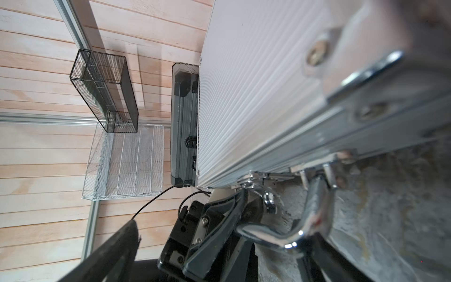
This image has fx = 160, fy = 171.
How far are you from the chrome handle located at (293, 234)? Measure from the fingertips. 42 mm
